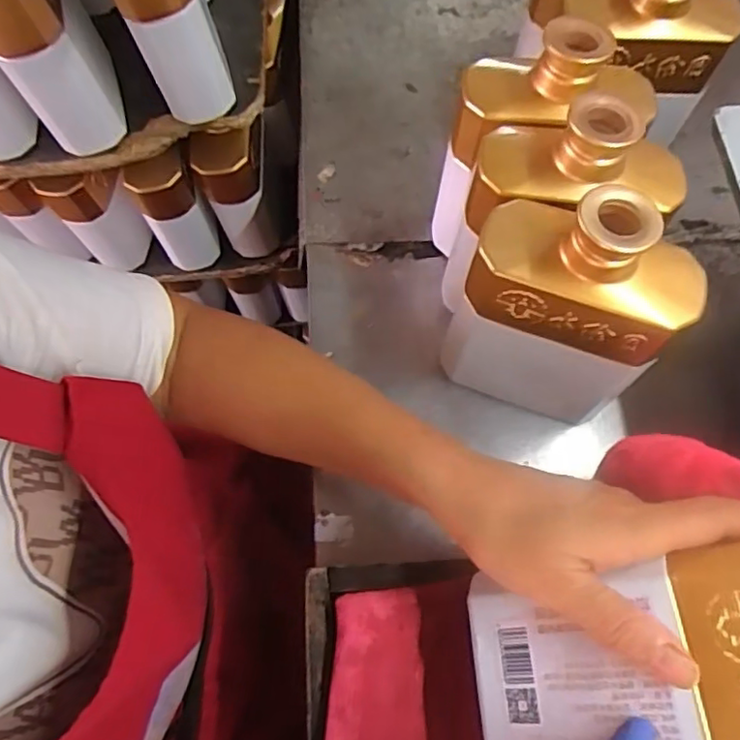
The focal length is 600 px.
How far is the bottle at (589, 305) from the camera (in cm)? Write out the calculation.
Opposite edges: (624, 187), (545, 416)
True span ≈ 14.1 cm
Span in pixels = √((624 − 545)² + (416 − 187)²) = 242 px
Distance from the camera = focal length × true span / span in pixels = 600 × 14.1 / 242 = 35.0 cm
